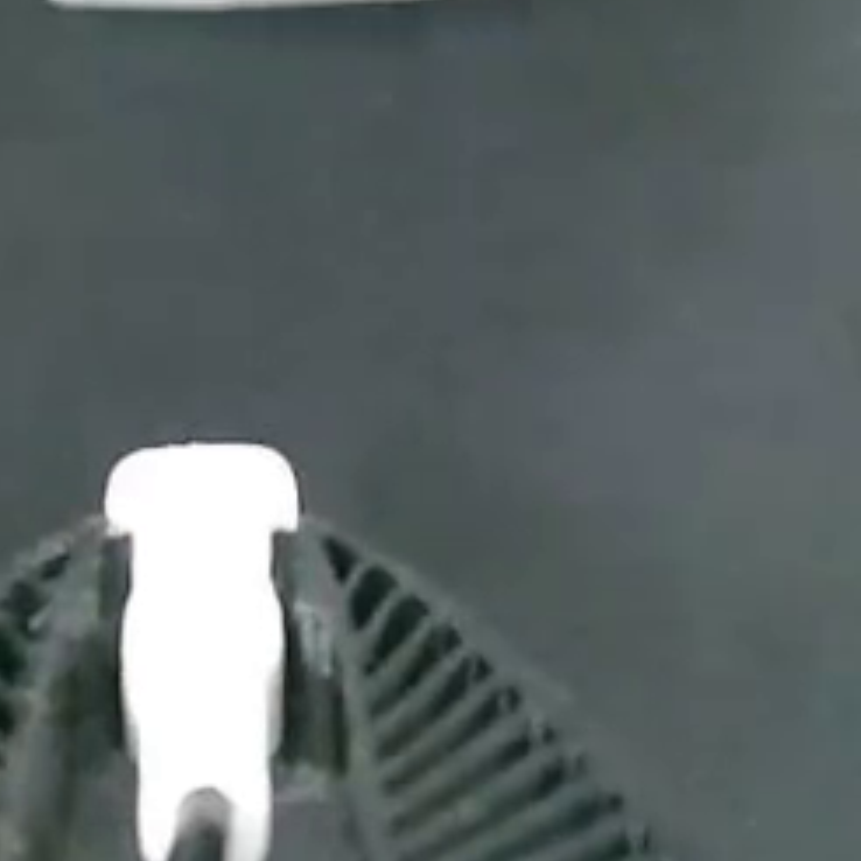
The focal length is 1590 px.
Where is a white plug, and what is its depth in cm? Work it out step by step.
Pixel: (204, 512)
Opposite edges: (120, 668), (281, 668)
Span in the image = 281 − 120 = 161 px
Real span ≈ 1.2 cm
Depth = focal length × real span / span in the image = 1590 × 1.2 / 161 = 11.9 cm
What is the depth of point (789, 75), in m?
0.205
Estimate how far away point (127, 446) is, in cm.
17.8
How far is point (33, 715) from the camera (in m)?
0.106
